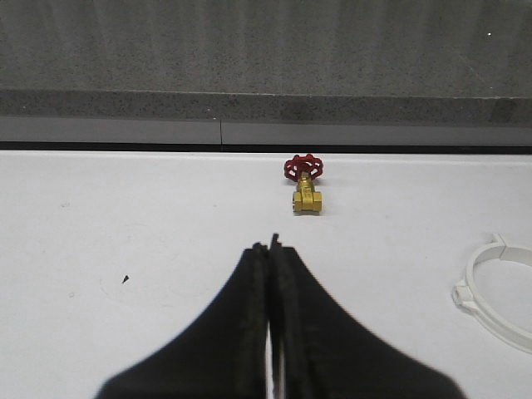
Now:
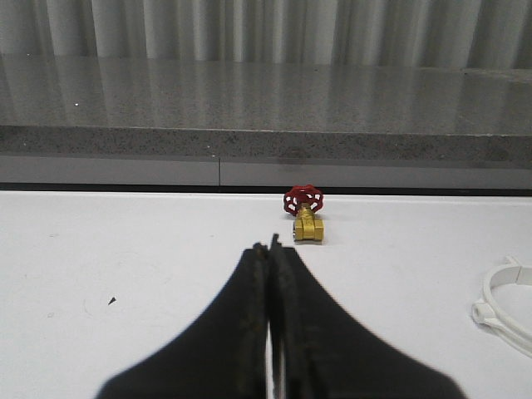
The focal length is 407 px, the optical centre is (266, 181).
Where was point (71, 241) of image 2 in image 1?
[82, 212]
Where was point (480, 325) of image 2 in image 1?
[458, 305]
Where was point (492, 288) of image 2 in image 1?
[476, 265]
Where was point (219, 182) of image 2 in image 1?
[221, 141]
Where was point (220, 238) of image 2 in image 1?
[223, 208]
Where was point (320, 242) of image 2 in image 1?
[318, 213]
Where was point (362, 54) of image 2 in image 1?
out of view
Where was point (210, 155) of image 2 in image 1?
[211, 117]
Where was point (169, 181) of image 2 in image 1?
[172, 141]
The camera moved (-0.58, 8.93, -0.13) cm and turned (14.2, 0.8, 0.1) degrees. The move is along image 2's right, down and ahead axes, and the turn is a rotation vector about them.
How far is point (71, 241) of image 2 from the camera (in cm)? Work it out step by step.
Same point in image 1: (82, 212)
Lens distortion: small
With the camera's turn undone = (82, 212) rotated by (-14.2, -0.8, -0.1) degrees = (65, 319)
Parallax in y = 319 - 241 = 78 px
Pixels from centre = 319 - 181 = 138 px
Depth = (focal length * move down - pixels from centre * move ahead) / parallax = (407 * 8.93 - 138 * (-0.13)) / 78 = (3634.51 - (-17.94)) / 78 = 3652.45 / 78 = 46.8 cm
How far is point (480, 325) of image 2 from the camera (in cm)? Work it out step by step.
Same point in image 1: (458, 305)
Lens distortion: small
With the camera's turn undone = (458, 305) rotated by (-14.2, -0.8, -0.1) degrees = (473, 425)
Parallax in y = 425 - 325 = 100 px
Pixels from centre = 425 - 181 = 244 px
Depth = (focal length * move down - pixels from centre * move ahead) / parallax = (407 * 8.93 - 244 * (-0.13)) / 100 = (3634.51 - (-31.72)) / 100 = 3666.23 / 100 = 36.7 cm
